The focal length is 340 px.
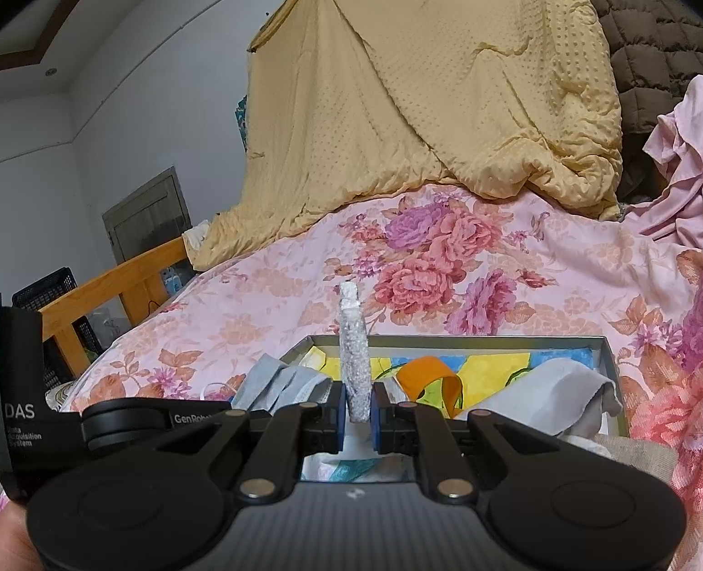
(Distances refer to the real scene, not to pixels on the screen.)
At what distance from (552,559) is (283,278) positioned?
0.639 metres

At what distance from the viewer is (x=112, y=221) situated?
1817 mm

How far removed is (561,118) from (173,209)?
1.720 m

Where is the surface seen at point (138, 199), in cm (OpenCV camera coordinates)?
(-125.1, -52.4, 165.5)

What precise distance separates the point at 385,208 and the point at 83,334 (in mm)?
2235

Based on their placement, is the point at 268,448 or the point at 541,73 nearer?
the point at 268,448

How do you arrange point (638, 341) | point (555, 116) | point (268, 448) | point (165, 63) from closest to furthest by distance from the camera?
point (268, 448), point (638, 341), point (555, 116), point (165, 63)

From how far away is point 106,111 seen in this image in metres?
1.512

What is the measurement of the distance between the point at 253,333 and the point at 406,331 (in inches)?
9.11

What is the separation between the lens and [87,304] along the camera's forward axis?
0.516 metres

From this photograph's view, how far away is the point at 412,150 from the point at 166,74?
144.2 cm

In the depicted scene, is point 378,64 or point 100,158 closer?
point 378,64

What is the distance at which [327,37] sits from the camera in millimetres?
869

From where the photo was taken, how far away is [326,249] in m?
0.674

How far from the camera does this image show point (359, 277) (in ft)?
1.870

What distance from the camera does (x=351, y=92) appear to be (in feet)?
2.790

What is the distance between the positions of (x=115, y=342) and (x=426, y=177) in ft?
2.189

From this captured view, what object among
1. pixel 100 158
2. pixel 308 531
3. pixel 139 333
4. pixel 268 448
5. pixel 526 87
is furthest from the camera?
pixel 100 158

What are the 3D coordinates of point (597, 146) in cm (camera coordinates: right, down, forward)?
(44.0, -26.2, 45.1)

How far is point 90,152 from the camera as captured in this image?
168.8cm

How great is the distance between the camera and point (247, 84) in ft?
3.900

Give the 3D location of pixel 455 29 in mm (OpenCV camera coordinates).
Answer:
(295, -752, 739)

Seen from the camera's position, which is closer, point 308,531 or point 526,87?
point 308,531
